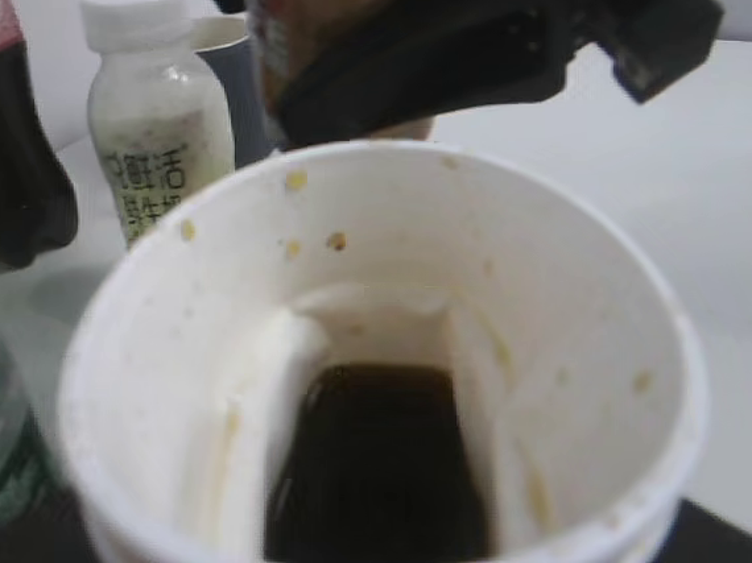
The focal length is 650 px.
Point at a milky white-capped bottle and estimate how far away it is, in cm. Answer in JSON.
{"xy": [156, 115], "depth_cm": 24.8}
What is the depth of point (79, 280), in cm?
33.2
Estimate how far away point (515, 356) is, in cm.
10.1
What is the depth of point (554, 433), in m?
0.09
